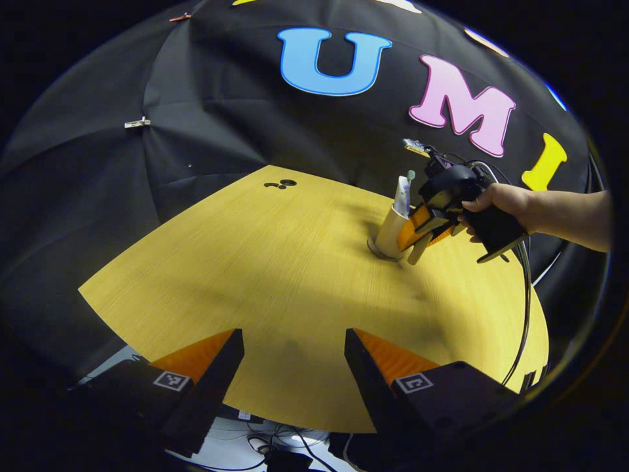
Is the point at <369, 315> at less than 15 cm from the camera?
no

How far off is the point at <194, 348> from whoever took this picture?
9.8 cm

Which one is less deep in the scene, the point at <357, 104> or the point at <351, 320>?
the point at <351, 320>

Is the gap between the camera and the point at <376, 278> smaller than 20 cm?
no

